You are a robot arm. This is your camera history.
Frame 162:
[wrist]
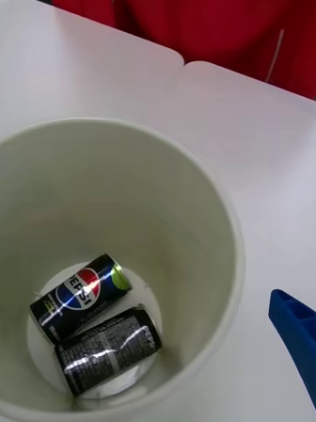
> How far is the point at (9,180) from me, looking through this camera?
Depth: 284 mm.
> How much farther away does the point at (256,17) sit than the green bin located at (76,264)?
Around 189 mm, I think.
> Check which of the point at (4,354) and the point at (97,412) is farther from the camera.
The point at (4,354) lies farther out.
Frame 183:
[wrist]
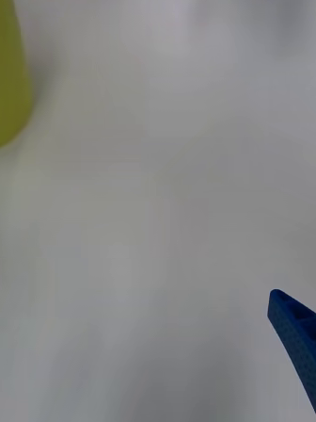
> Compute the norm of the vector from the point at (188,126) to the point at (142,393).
It's about 307 mm.
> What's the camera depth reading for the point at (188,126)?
Its depth is about 469 mm.
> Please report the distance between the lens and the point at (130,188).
435 mm, roughly.
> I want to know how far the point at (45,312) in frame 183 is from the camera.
The depth is 379 mm.
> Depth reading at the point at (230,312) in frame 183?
About 392 mm.
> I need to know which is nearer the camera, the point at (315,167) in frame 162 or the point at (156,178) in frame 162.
Going with the point at (156,178) in frame 162.
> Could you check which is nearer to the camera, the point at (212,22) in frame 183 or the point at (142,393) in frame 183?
Should be the point at (142,393) in frame 183.
